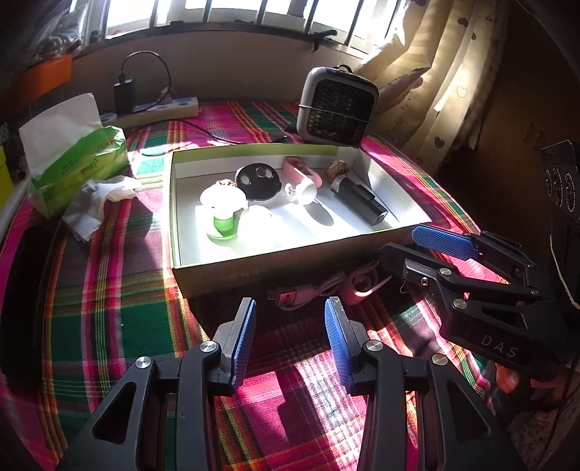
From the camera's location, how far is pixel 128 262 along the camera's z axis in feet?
0.470

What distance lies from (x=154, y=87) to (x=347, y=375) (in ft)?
2.106

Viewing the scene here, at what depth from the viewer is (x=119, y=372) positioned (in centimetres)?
9.3

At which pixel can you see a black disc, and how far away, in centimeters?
(258,179), 21.0 centimeters

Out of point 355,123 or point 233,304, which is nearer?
point 233,304

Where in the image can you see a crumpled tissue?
(98, 199)

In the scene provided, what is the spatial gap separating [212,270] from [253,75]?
576 mm

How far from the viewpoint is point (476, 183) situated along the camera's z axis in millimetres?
704

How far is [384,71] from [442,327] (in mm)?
703

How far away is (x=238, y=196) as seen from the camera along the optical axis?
0.167m

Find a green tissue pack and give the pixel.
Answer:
(76, 156)

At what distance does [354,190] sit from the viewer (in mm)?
228

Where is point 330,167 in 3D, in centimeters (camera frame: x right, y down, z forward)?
(4.8, -9.3, 24.8)

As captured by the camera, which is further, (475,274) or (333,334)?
(475,274)

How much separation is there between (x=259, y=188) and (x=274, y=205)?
2.3cm

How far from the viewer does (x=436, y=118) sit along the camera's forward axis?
0.639 m

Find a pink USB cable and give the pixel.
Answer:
(308, 290)

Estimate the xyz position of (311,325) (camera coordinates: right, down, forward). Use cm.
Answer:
(1.5, 5.4, 14.7)

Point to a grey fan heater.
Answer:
(337, 105)

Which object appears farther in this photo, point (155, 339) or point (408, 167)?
point (408, 167)

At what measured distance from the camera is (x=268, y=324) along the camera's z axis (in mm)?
141

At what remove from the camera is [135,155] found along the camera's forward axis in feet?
0.767
